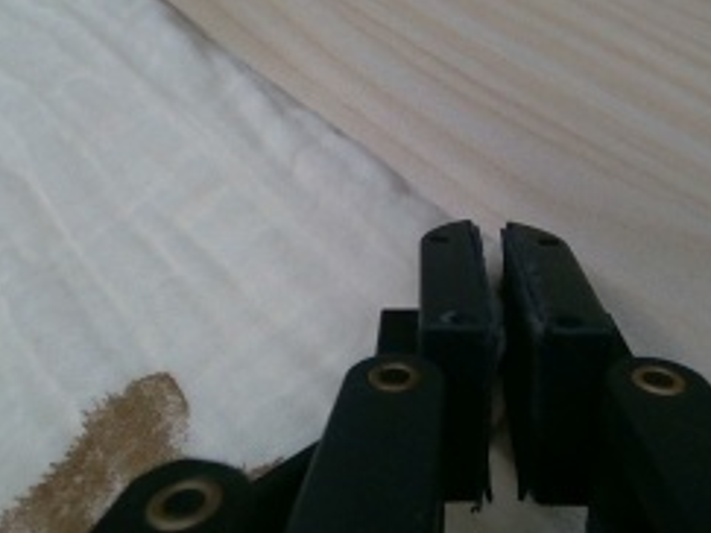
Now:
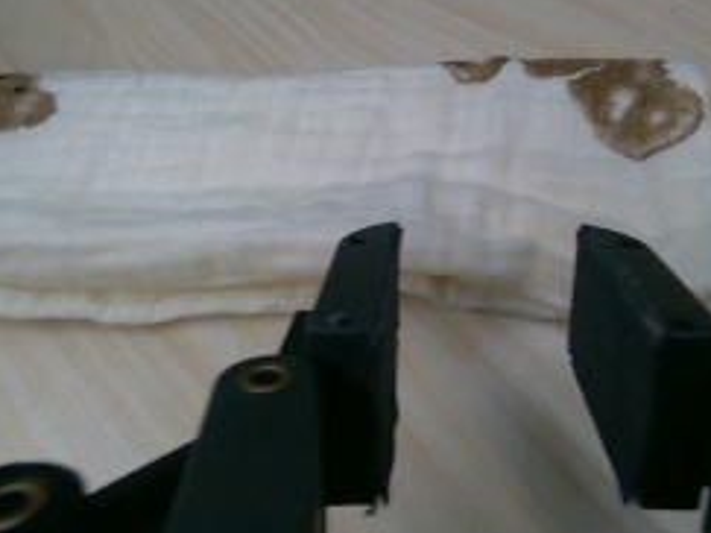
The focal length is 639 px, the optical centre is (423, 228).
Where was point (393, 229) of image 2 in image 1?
on the gripper
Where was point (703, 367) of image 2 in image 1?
on the gripper
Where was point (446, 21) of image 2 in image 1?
out of view
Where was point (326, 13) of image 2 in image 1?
out of view
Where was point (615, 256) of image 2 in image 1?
on the gripper
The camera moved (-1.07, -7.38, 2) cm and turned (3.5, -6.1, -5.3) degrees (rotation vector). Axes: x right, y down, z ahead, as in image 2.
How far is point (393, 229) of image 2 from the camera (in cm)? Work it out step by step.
In image 1: it moves with the camera, so can't triangulate
Depth: about 9.6 cm
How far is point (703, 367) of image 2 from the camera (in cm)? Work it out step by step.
In image 1: it moves with the camera, so can't triangulate
Depth: about 7.0 cm
